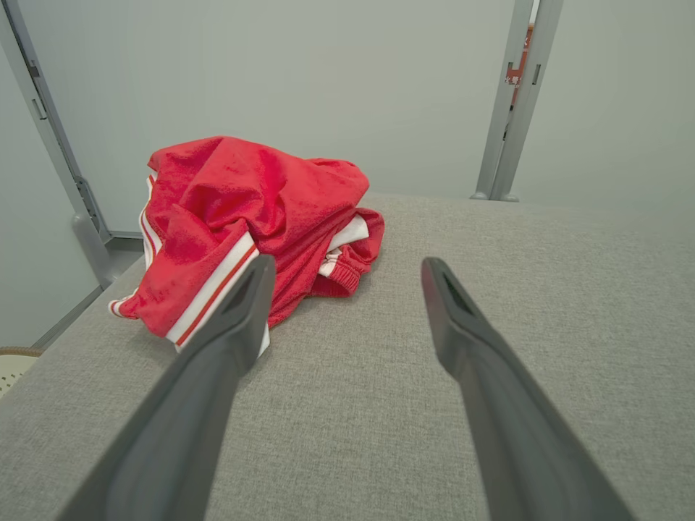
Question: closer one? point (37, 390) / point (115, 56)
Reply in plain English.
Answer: Between point (37, 390) and point (115, 56), the one closer to the camera is point (37, 390).

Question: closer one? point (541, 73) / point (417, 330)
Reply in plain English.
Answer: Between point (541, 73) and point (417, 330), the one closer to the camera is point (417, 330).

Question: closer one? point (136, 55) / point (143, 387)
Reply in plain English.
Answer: Between point (136, 55) and point (143, 387), the one closer to the camera is point (143, 387).

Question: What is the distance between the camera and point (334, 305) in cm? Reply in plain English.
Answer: Seen from the camera, point (334, 305) lies at a depth of 29.5 cm.

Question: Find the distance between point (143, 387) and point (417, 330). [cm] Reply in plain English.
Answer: A string stretched from point (143, 387) to point (417, 330) would measure 19.9 cm.

